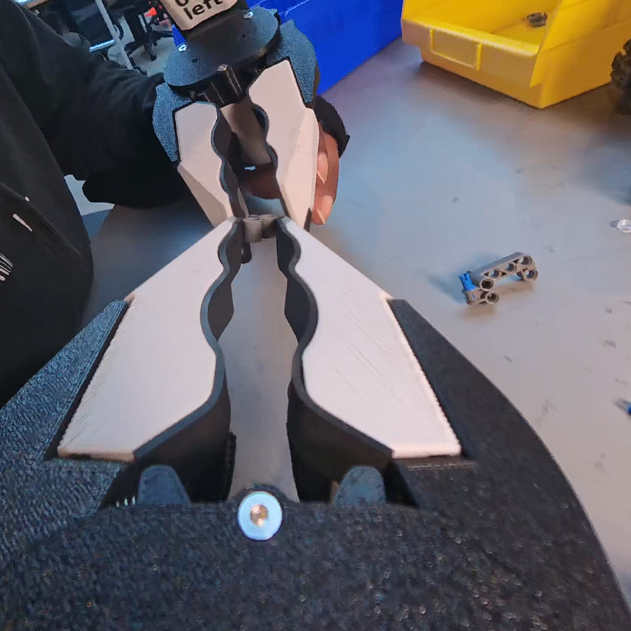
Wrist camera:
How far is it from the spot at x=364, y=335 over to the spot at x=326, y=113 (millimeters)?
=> Around 198 mm.
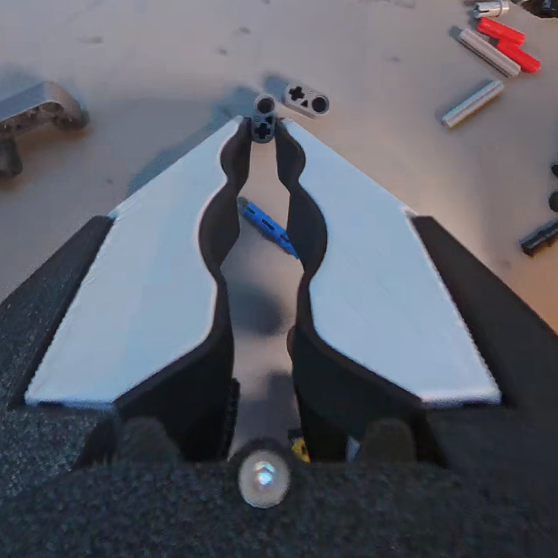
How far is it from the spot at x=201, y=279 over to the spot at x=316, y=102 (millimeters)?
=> Around 89 mm.
